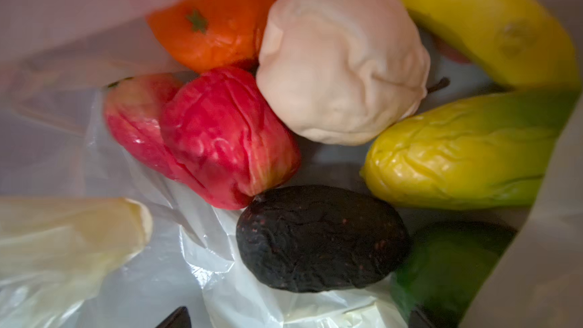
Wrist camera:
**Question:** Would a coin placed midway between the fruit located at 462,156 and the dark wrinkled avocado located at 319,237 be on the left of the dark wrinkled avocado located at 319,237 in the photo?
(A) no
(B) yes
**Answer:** (A)

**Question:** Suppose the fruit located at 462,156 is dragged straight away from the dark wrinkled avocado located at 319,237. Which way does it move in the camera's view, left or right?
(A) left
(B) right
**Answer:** (B)

